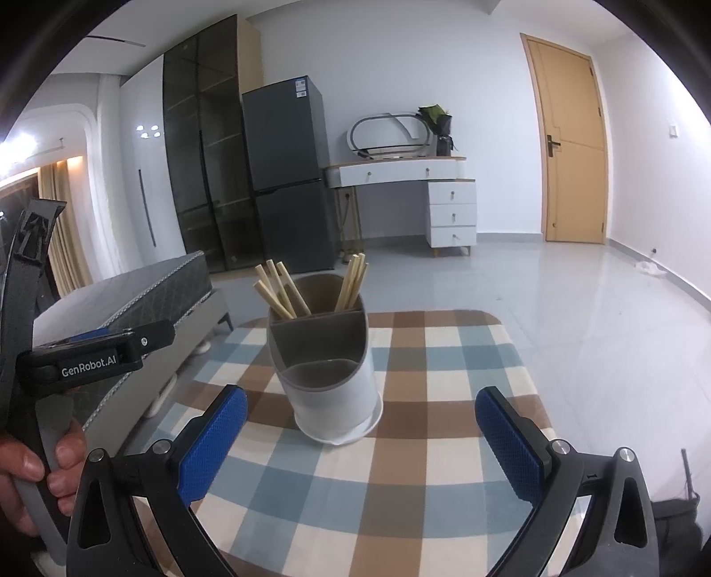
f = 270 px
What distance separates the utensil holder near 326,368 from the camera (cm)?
That's 27.3 cm.

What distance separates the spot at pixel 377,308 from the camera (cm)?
That's 133.3 cm.

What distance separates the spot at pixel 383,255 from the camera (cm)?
That's 207.4 cm.

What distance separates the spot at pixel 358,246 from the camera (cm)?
That's 222.0 cm.

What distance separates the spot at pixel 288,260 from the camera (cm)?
That's 187.2 cm.

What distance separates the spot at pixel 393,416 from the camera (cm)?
That's 33.3 cm.

